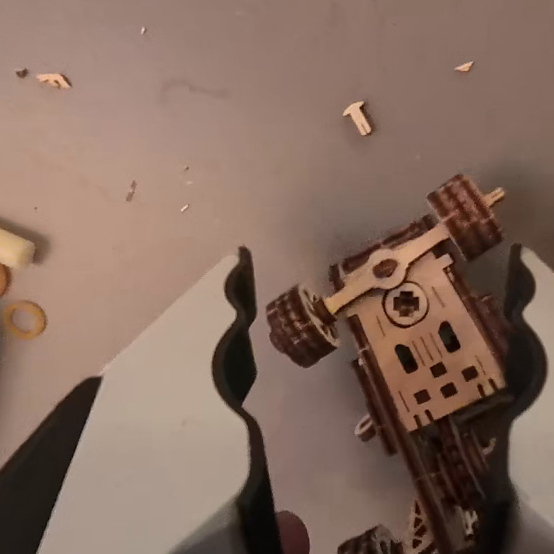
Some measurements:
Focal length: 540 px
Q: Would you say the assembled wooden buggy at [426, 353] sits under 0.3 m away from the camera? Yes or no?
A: Yes
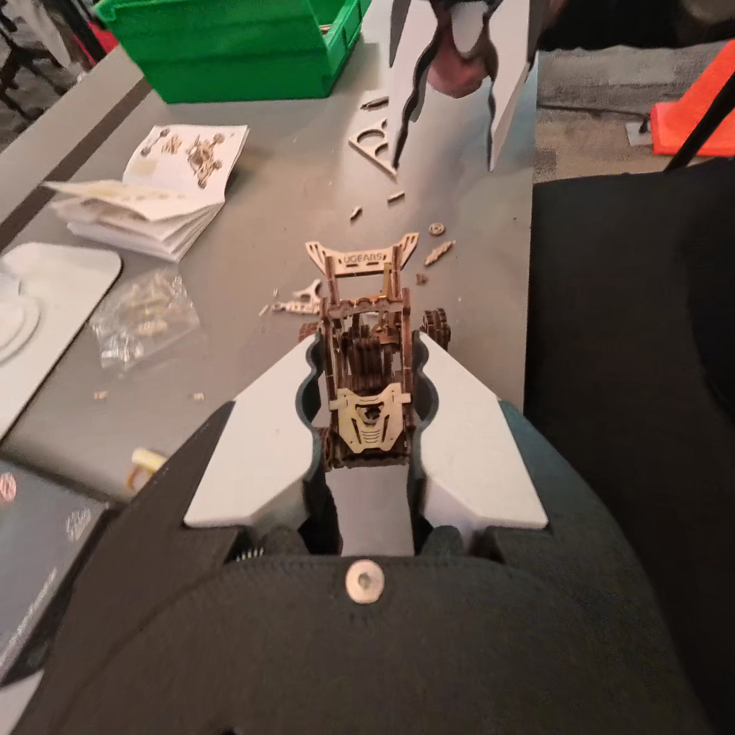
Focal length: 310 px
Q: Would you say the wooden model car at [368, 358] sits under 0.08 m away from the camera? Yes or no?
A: No
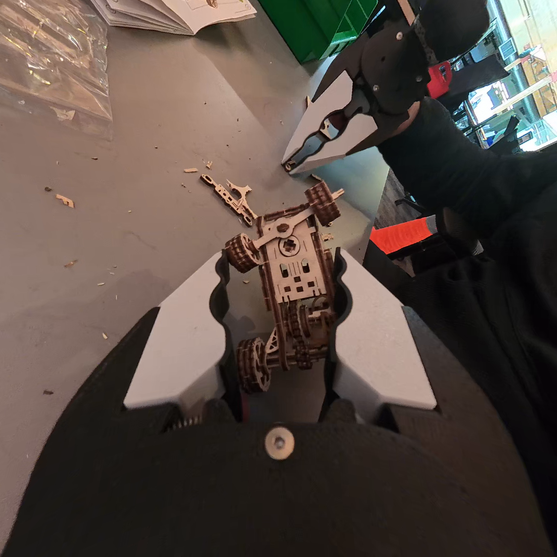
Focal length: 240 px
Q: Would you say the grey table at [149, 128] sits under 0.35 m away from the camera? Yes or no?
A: Yes
